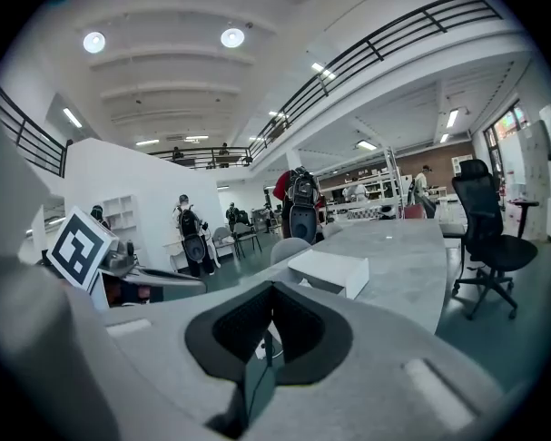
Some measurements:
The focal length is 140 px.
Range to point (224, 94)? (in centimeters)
About 363.1cm
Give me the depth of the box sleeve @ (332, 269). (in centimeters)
About 37.9cm
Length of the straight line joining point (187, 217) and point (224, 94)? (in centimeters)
About 462.0cm
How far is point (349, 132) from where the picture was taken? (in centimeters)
About 288.3cm
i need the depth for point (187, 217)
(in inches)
About 87.4in
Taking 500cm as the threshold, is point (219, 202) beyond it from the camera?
Nope
